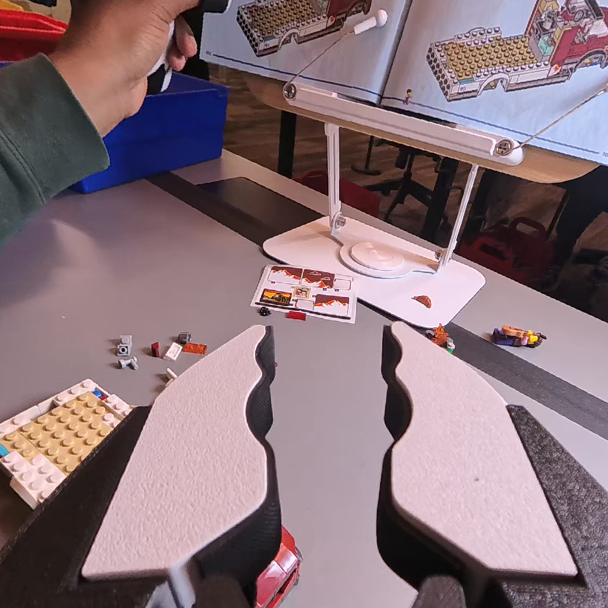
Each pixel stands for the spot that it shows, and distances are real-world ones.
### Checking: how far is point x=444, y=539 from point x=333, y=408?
243 mm

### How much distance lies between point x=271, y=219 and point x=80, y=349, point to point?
312 mm

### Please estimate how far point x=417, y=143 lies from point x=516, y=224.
1844 mm

